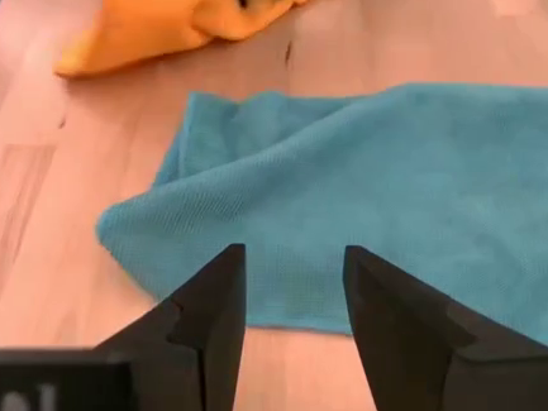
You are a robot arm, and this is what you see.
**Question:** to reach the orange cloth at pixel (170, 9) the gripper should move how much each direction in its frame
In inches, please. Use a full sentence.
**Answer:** My fingers reach the orange cloth at pixel (170, 9) once I move 2.7 inches left, 3.0 inches up and 7.0 inches forward.

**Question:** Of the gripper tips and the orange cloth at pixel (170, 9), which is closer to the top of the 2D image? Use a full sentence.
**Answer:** The orange cloth at pixel (170, 9) is closer to the top edge than the gripper tips.

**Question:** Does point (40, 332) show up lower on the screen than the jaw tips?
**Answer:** Yes.

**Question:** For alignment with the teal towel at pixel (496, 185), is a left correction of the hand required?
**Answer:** no

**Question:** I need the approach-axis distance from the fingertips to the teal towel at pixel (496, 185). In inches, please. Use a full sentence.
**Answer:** The approach depth from the fingertips to the teal towel at pixel (496, 185) is about 4.4 inches.

